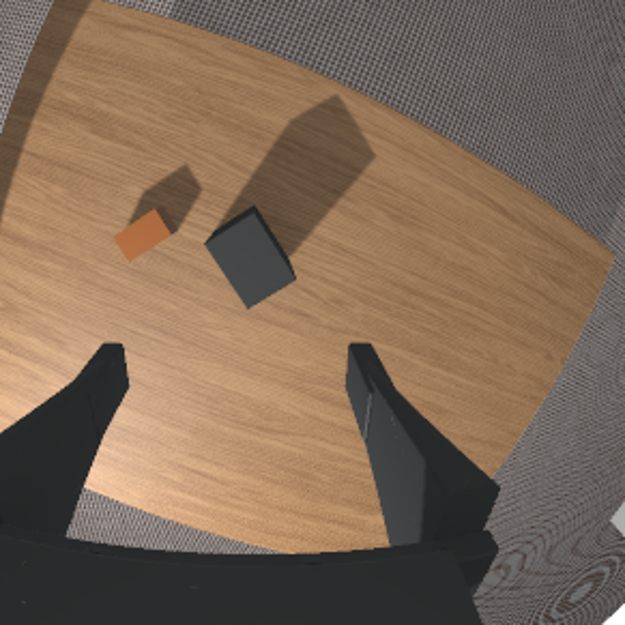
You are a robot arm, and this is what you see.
### closer one? point <400, 230> / the block at pixel <144, 233>
[1] point <400, 230> [2] the block at pixel <144, 233>
2

### Tell me the distance between the camera and the box at pixel <250, 256>.
[1] 32 cm [2] 16 cm
1

### At what distance from the camera does point <544, 230> appear?
[1] 89 cm [2] 180 cm [3] 363 cm [4] 44 cm
4

### Along the camera's depth axis, how much farther is point <351, 540> than point <338, 351>?
[1] 5 cm [2] 10 cm
2

